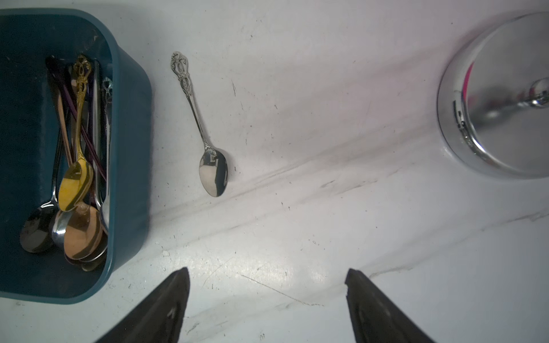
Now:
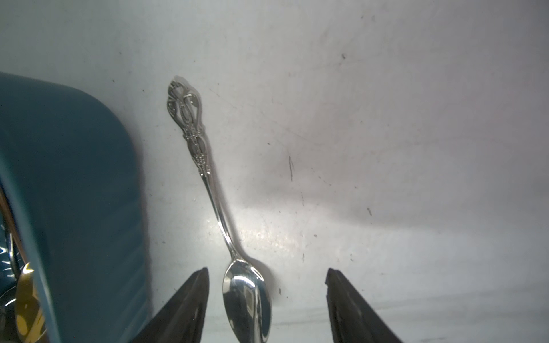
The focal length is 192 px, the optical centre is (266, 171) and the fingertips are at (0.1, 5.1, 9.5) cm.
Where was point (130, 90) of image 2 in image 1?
[151, 60]
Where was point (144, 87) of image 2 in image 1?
[159, 58]
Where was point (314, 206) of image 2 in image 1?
[248, 108]
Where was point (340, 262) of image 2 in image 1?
[267, 140]
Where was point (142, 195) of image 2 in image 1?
[151, 118]
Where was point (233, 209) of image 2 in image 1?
[205, 118]
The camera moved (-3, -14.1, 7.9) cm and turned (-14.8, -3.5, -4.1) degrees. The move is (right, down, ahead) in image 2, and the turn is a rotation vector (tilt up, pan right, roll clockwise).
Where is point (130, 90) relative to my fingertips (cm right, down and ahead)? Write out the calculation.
Same point in image 1: (151, 60)
Lens distortion: small, but non-square pixels can throw off triangulation
Depth ≈ 11.5 cm
Right of the camera ≈ -8.2 cm
Down from the camera ≈ -4.5 cm
Offset = (right, down, depth) - fingertips = (-8.2, -4.5, 11.5) - (0.1, 5.1, 9.5) = (-8.3, -9.6, 2.0) cm
Between the fingers? no
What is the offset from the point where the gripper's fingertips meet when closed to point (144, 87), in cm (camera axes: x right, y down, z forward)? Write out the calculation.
Same point in image 1: (159, 58)
Lens distortion: small, but non-square pixels can throw off triangulation
Depth ≈ 11.3 cm
Right of the camera ≈ -7.2 cm
Down from the camera ≈ -4.6 cm
Offset = (right, down, depth) - fingertips = (-7.2, -4.6, 11.3) - (0.1, 5.1, 9.5) = (-7.3, -9.7, 1.8) cm
Between the fingers? no
